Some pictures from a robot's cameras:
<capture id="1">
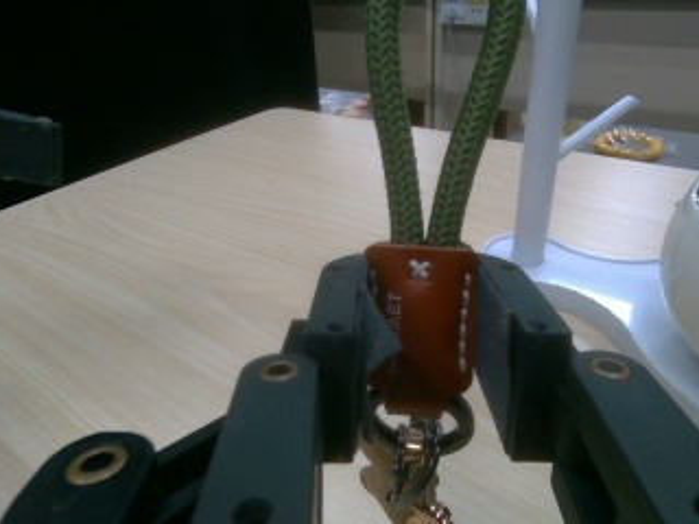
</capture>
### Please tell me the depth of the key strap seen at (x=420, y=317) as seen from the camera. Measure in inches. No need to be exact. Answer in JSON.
{"estimate_in": 3}

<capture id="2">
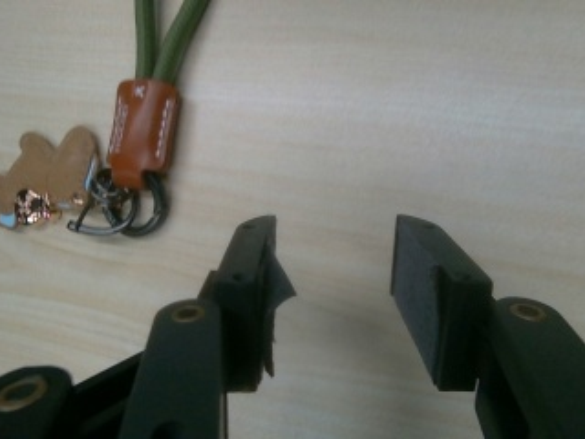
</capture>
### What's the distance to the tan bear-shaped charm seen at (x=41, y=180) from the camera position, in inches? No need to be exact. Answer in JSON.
{"estimate_in": 7}

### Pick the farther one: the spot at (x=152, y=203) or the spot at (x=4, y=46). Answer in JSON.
{"estimate": "spot at (x=4, y=46)"}

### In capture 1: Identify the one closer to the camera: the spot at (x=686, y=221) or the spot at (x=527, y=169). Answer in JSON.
{"estimate": "spot at (x=686, y=221)"}

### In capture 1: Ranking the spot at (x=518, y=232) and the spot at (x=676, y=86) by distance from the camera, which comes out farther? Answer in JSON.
{"estimate": "spot at (x=676, y=86)"}

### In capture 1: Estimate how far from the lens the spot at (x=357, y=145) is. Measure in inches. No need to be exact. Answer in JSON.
{"estimate_in": 21}

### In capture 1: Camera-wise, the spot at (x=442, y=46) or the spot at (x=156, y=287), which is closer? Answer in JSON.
{"estimate": "spot at (x=156, y=287)"}

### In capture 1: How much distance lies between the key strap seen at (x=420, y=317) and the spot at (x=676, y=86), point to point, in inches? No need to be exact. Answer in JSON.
{"estimate_in": 67}

